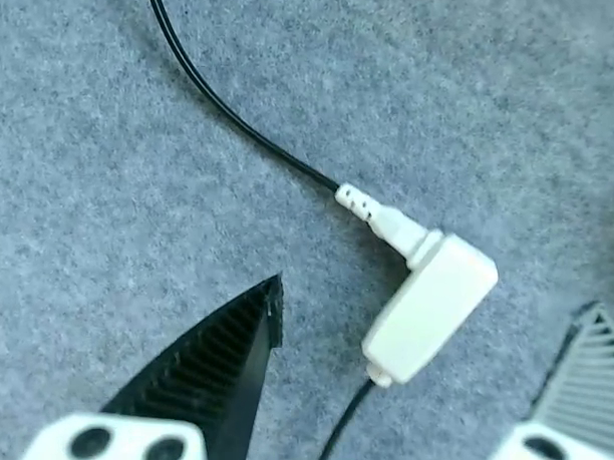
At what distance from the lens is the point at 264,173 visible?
169 millimetres

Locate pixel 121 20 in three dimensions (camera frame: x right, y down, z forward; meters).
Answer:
(-0.069, -0.078, 0.169)

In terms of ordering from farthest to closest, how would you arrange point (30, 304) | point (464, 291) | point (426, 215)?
point (30, 304) > point (426, 215) > point (464, 291)

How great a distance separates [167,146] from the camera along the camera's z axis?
17.3cm

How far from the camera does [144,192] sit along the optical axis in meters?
0.18

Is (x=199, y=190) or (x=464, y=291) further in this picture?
(x=199, y=190)

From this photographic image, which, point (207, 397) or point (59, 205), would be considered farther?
point (59, 205)

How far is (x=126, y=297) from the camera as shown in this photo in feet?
0.60

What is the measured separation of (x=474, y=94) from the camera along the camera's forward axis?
6.11 inches

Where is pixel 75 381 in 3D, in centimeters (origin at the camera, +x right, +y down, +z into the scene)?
(-9.7, 6.3, 19.0)

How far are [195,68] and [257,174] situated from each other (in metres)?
0.04

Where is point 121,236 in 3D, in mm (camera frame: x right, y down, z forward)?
(-73, 2, 180)

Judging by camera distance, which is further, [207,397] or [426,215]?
[426,215]

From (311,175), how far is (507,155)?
68 mm

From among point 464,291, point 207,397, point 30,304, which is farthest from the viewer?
point 30,304

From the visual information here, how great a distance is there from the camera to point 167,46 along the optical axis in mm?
168

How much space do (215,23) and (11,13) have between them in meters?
0.08

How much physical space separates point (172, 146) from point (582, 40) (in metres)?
0.15

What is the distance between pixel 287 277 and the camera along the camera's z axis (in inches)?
6.78

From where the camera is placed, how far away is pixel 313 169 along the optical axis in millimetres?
164

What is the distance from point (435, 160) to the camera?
0.16m

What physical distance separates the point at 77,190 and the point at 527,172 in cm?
16.8

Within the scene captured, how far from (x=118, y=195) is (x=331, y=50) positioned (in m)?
0.10
